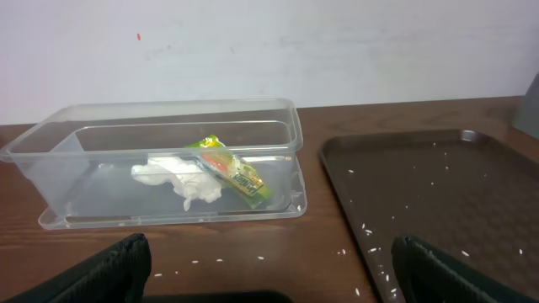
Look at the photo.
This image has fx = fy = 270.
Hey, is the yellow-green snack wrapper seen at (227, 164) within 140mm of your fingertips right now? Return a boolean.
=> False
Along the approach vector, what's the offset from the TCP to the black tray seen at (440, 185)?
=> 243mm
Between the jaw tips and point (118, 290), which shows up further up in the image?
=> The jaw tips
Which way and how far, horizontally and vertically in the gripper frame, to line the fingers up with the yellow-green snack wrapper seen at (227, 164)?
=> 46mm left / 68mm down
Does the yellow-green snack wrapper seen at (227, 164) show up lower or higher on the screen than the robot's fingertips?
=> Higher
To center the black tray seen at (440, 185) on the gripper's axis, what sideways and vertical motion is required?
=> 231mm right / 133mm down
